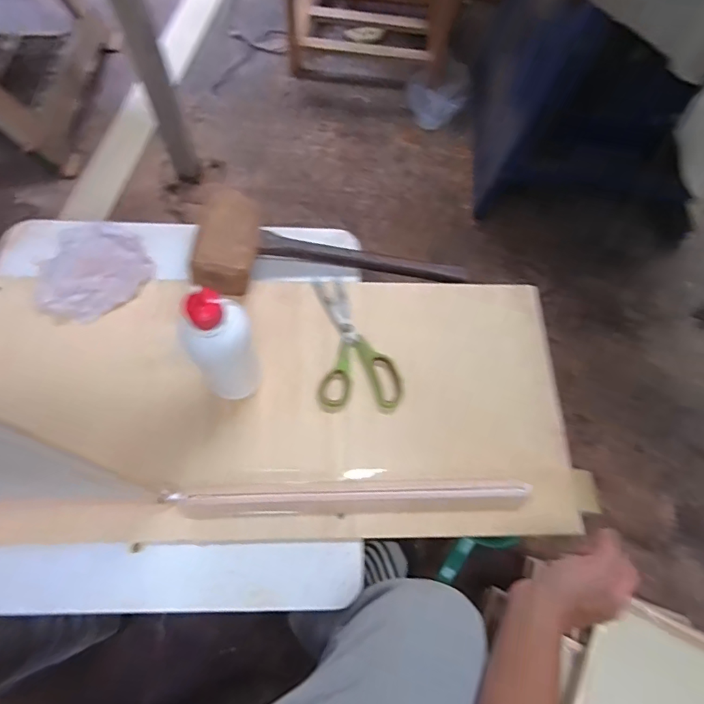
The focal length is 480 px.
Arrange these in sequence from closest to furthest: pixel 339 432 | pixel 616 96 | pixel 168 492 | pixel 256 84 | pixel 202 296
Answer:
pixel 202 296 → pixel 168 492 → pixel 339 432 → pixel 616 96 → pixel 256 84

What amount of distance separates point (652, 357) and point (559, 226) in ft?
1.355

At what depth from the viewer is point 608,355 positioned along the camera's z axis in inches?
46.70

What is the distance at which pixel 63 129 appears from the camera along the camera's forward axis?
4.215ft

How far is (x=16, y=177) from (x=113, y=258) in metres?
0.865

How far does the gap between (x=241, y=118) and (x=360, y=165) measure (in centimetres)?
39.4

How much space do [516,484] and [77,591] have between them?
0.501 m

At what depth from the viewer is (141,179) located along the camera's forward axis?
1267mm

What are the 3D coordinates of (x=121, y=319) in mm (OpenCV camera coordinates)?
(-306, -43, 635)

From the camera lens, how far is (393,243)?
1.267m

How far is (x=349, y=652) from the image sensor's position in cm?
42.2

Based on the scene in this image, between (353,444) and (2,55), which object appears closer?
(353,444)

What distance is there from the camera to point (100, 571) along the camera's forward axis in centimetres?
52.2

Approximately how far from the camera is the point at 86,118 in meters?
1.340

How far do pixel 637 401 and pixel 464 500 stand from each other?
0.769m

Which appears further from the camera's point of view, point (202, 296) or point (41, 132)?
point (41, 132)

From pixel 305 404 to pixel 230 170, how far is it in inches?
37.84

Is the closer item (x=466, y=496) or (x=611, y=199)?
(x=466, y=496)

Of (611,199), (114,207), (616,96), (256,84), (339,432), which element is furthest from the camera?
(256,84)

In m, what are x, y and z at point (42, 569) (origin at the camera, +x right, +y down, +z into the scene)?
(-0.337, 0.238, 0.520)

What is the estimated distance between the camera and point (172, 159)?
1.258 metres

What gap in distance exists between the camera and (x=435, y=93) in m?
1.451

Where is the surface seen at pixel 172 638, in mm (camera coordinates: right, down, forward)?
(-326, 519, 866)
